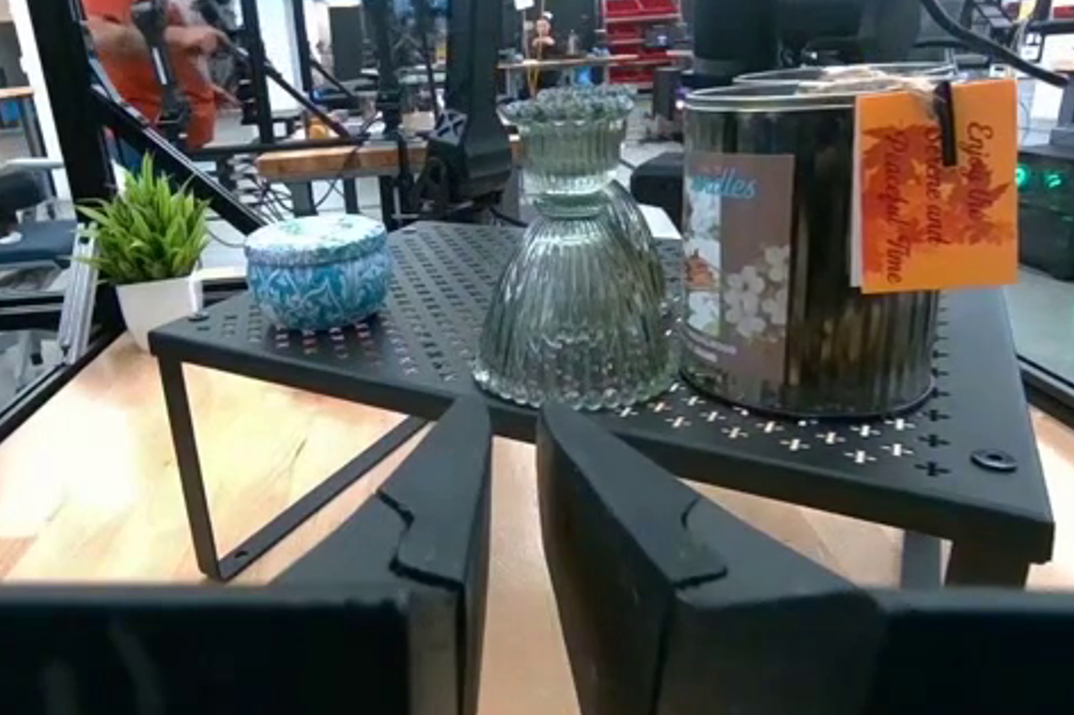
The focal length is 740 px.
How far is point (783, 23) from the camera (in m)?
0.471
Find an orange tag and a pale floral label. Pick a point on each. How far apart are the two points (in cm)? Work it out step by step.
Orange tag: pixel (936, 224), depth ≈ 18.2 cm
Pale floral label: pixel (738, 185), depth ≈ 20.2 cm
Difference in the image plane ≈ 4.4 cm
Depth difference = 20.2 - 18.2 = 2.0 cm
Distance = sqrt(difference in the image plane^2 + depth difference^2) = sqrt(4.4^2 + 2.0^2) = 4.8 cm
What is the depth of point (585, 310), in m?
0.235
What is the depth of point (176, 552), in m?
0.396
